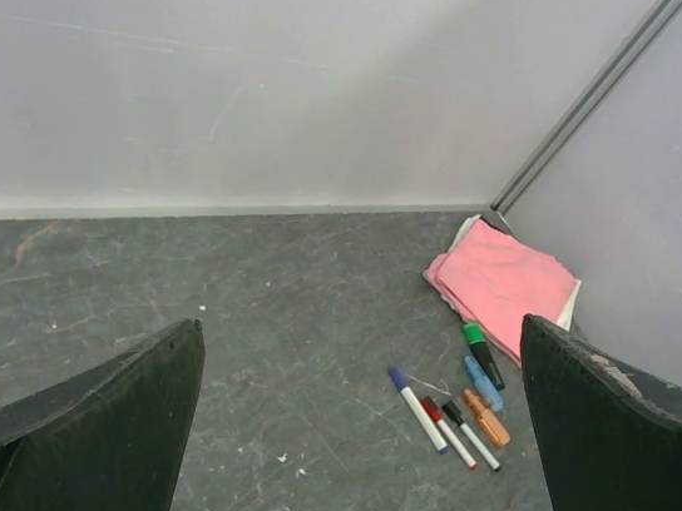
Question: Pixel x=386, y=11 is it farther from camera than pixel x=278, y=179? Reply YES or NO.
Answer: NO

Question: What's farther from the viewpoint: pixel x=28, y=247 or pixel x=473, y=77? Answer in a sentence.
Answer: Checking pixel x=28, y=247 against pixel x=473, y=77, the farther from the camera turns out to be pixel x=473, y=77.

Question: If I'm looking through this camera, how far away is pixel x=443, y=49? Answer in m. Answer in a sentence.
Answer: Pixel x=443, y=49 lies at roughly 0.728 m from the camera.

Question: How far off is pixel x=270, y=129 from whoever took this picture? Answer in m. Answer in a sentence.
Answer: Along the camera's viewing axis, pixel x=270, y=129 is 0.723 m out.

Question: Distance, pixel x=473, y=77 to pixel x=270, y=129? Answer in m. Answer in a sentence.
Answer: The segment joining pixel x=473, y=77 and pixel x=270, y=129 has a length of 0.312 m.

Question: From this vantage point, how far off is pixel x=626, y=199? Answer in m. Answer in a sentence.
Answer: From where the picture was taken, pixel x=626, y=199 is about 0.890 m away.

